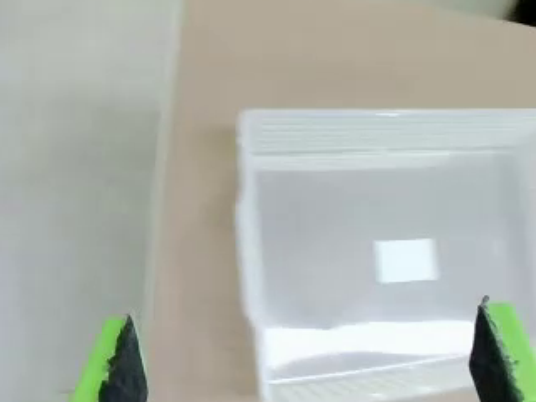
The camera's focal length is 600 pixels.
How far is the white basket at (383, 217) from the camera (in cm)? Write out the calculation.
Real span ≈ 21.6 cm
Opposite edges: (407, 110), (432, 393)
Span in pixels = √((432 - 407)² + (393 - 110)²) = 284 px
Distance from the camera = focal length · real span / span in pixels = 600 · 21.6 / 284 = 45.6 cm
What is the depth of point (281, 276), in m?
0.468
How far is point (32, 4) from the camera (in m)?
1.414
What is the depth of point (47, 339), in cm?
121.0
